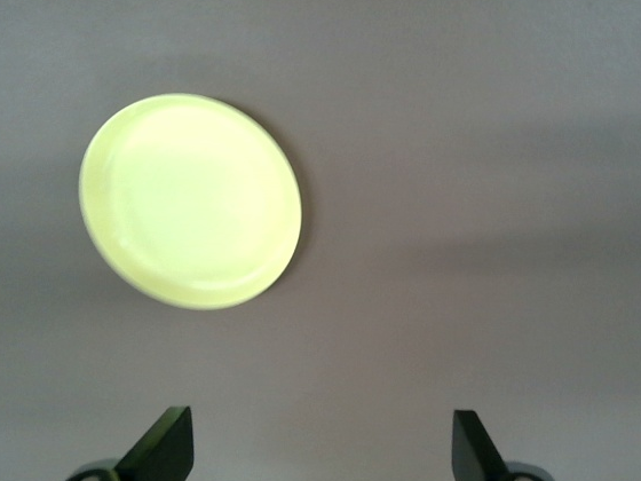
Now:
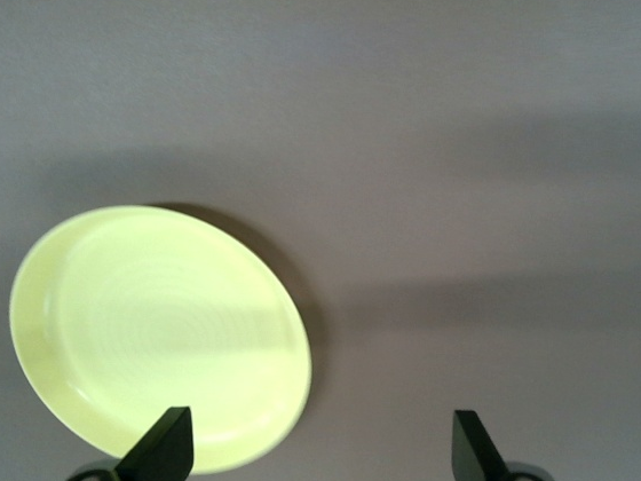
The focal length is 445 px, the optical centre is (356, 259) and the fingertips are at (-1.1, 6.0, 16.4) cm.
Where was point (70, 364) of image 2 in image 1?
[116, 216]
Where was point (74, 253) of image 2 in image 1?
[140, 124]
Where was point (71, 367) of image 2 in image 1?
[117, 218]
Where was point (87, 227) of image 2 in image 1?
[154, 107]
